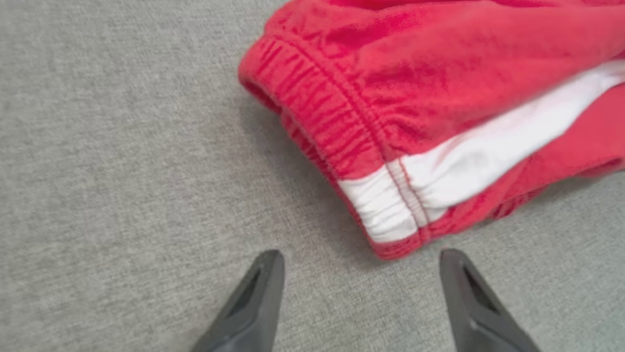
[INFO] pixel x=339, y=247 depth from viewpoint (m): 0.13
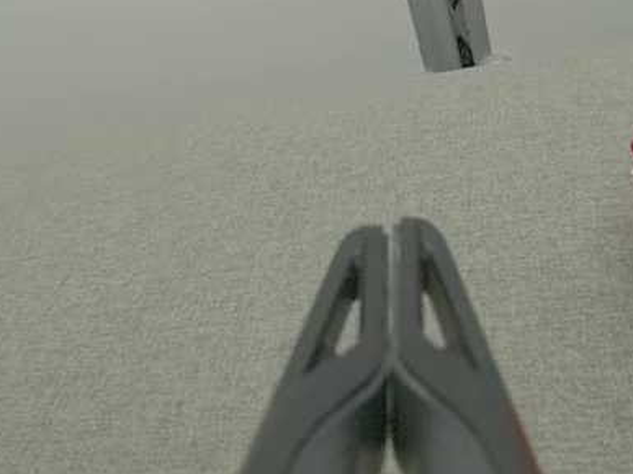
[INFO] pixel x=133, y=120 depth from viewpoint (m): 0.82
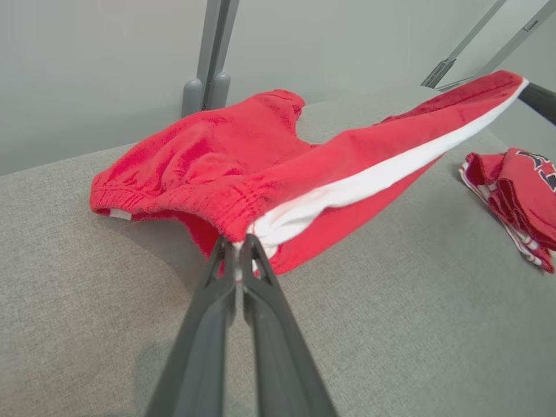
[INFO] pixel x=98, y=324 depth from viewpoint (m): 0.18
